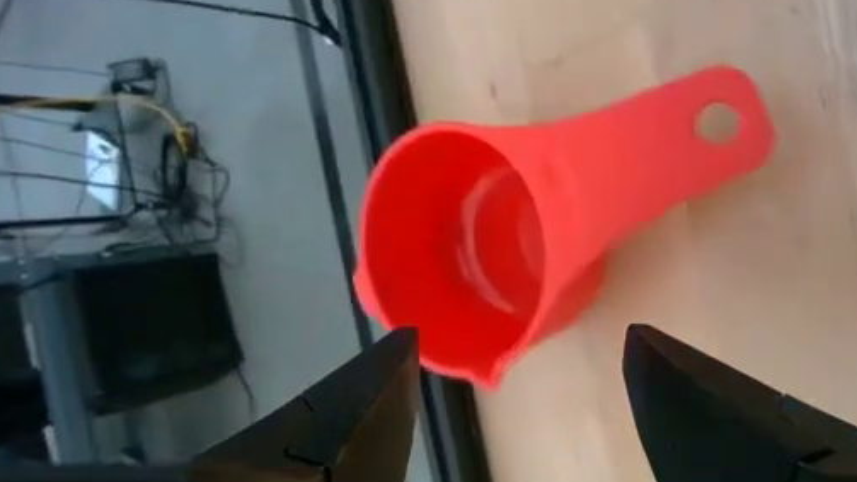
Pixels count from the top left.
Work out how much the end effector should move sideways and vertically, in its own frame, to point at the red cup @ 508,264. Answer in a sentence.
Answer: Go 1 mm to the right and 20 mm down.
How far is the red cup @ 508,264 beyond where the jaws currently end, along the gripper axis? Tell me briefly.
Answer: 106 mm.
